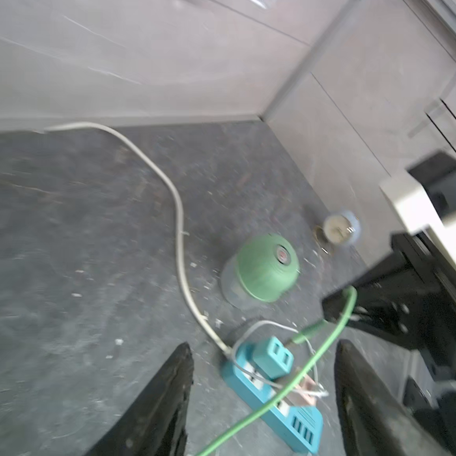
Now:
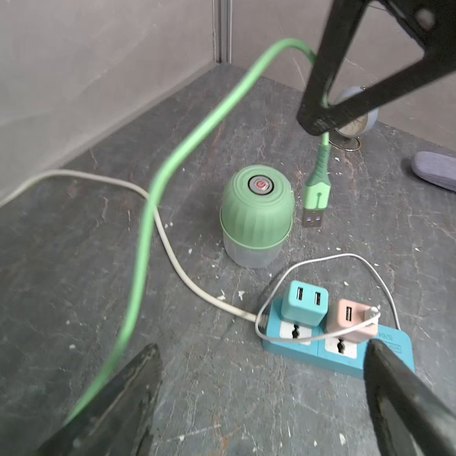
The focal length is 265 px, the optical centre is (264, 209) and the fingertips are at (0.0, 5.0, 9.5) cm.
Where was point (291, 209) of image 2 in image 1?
[290, 283]
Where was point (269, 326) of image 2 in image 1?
[237, 361]
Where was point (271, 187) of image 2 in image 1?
[288, 261]
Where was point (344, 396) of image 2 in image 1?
[263, 442]
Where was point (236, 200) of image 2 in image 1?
[263, 256]
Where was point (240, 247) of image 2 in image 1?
[242, 288]
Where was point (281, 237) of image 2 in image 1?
[273, 298]
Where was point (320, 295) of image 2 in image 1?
[288, 357]
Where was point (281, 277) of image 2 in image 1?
[253, 325]
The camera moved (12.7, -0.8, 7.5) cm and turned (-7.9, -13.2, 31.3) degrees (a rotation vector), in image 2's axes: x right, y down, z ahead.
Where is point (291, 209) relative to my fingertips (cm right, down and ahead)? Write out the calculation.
In image 1: (290, 283)
Lens distortion: small
With the camera's turn undone = (290, 283) rotated by (7.9, 13.2, -31.3) degrees = (377, 208)
Shift in x = 377 - 291 = 86 px
Pixels from centre = 377 - 264 = 113 px
Depth = (focal length * move right - pixels from centre * move ahead) / shift = (265 * 12.7 - 113 * 7.5) / 86 = (3365.5 - 847.5) / 86 = 2518 / 86 = 29.3 cm
Right of the camera = (x - centre x) * depth / focal length = (291 - 264) * 29.3 / 265 = 3.0 cm
Down from the camera = (y - centre y) * depth / focal length = (209 - 209) * 29.3 / 265 = 0.0 cm
Offset = (right, down, depth) - fingertips = (3.0, 0.0, 29.3) - (0.0, 5.0, 9.5) = (3.0, -5.0, 19.8) cm
Is that point where the fingertips would close? no
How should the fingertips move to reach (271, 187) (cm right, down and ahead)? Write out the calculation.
In image 1: (288, 261)
Lens distortion: small
With the camera's turn undone = (288, 261) rotated by (7.9, 13.2, -31.3) degrees = (363, 190)
Shift in x = 363 - 271 = 92 px
Pixels from centre = 363 - 264 = 99 px
Depth = (focal length * move right - pixels from centre * move ahead) / shift = (265 * 12.7 - 99 * 7.5) / 92 = (3365.5 - 742.5) / 92 = 2623 / 92 = 28.5 cm
Right of the camera ~ 0.9 cm
Down from the camera ~ -2.2 cm
Offset = (right, down, depth) - fingertips = (0.9, -2.2, 28.5) - (0.0, 5.0, 9.5) = (0.9, -7.2, 19.0) cm
Is that point where the fingertips would close? no
